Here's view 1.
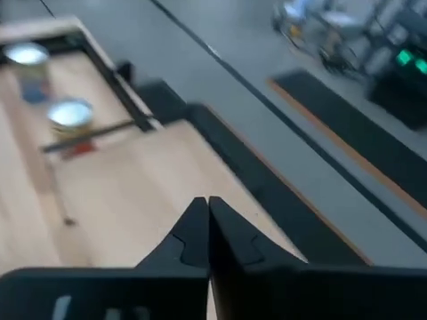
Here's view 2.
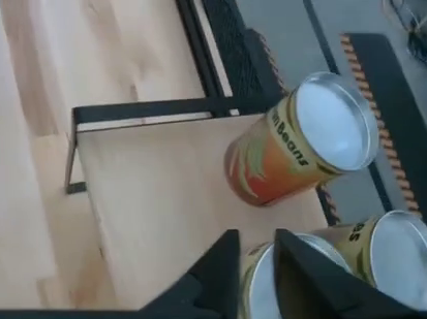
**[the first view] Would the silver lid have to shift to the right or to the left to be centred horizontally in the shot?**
right

